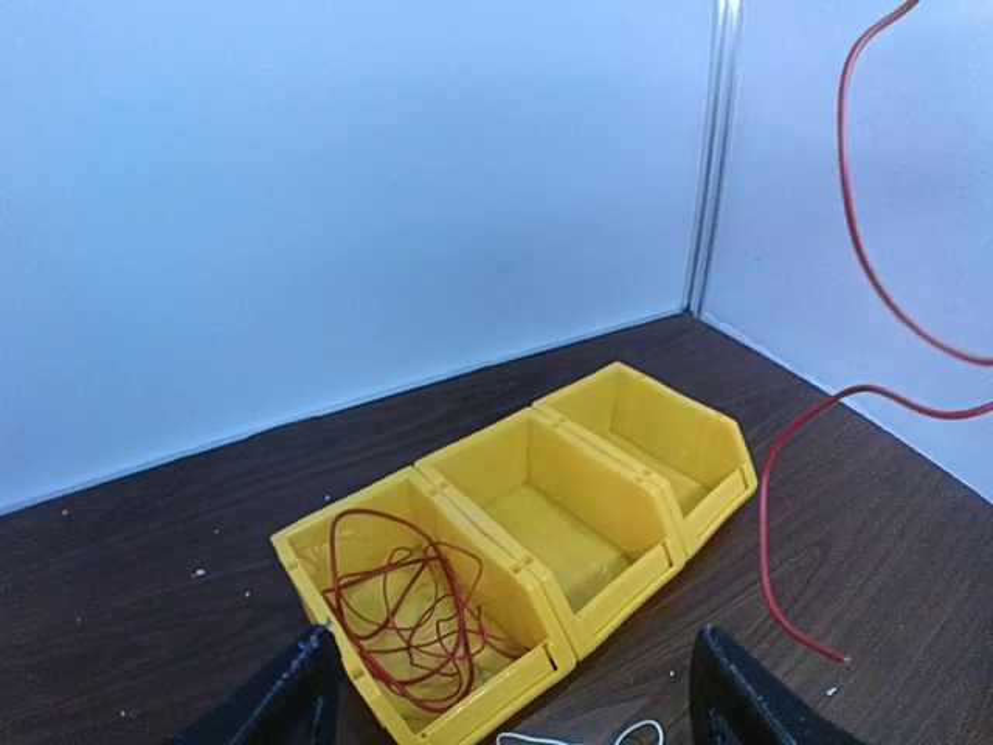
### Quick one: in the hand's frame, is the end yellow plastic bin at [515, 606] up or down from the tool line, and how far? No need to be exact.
7 inches down

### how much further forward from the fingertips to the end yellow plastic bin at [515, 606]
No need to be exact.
6 inches

